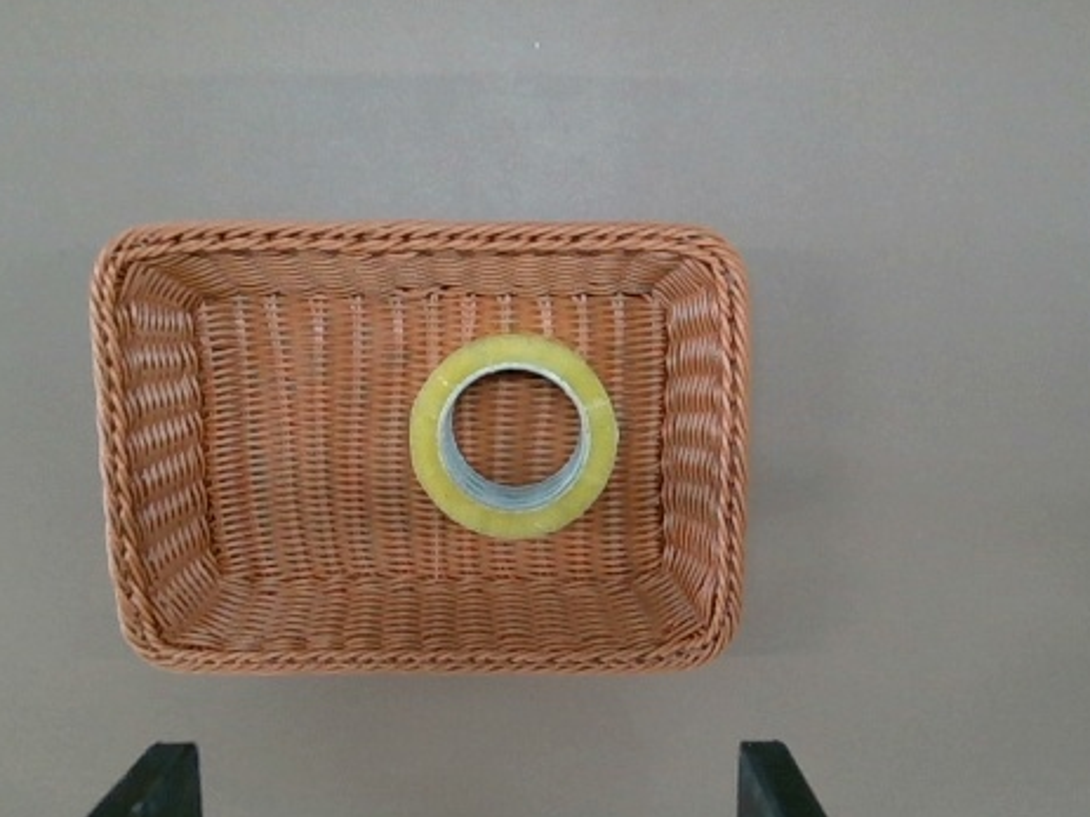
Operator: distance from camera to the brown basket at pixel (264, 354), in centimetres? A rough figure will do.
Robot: roughly 53 cm
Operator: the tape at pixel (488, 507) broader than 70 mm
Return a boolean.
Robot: true
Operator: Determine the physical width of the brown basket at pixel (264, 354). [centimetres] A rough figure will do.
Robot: roughly 24 cm
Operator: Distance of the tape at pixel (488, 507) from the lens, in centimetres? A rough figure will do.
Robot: roughly 50 cm
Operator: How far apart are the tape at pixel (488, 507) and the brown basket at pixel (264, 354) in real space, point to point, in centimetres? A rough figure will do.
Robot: roughly 16 cm
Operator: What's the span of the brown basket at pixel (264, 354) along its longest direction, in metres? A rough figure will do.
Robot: roughly 0.34 m
